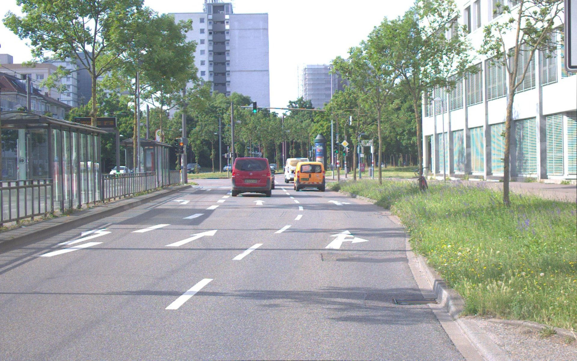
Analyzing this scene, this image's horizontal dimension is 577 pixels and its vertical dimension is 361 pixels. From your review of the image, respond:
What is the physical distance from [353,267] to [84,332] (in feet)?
22.4

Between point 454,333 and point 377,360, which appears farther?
point 454,333

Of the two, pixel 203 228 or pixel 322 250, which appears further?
pixel 203 228

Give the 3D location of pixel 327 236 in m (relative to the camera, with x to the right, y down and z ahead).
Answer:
(0.84, 1.22, 21.24)

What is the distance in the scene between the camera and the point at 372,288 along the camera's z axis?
13.2 meters

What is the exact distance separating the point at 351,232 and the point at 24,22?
725 inches

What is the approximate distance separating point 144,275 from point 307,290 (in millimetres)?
2610

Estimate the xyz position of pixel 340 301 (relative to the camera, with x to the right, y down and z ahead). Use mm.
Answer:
(623, 1434, 11903)

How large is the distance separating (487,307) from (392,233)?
39.7 feet

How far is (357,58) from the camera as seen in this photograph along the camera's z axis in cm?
5019

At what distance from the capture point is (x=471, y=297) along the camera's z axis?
11.2 m

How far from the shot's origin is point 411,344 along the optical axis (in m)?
9.21

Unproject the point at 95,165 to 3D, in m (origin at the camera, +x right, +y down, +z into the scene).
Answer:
(-5.88, -0.35, 31.58)

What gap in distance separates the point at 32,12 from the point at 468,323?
29.1 m

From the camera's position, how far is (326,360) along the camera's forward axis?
834cm

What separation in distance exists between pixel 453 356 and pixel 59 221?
53.3ft

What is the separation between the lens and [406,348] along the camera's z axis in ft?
29.0

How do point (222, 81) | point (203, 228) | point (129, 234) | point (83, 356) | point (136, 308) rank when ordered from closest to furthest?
1. point (83, 356)
2. point (136, 308)
3. point (129, 234)
4. point (203, 228)
5. point (222, 81)

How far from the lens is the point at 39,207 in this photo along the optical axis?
23.6 m

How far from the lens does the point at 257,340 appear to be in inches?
361

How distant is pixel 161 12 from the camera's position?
35753 millimetres

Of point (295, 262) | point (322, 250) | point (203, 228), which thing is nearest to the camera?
point (295, 262)

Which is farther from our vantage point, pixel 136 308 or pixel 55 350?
pixel 136 308
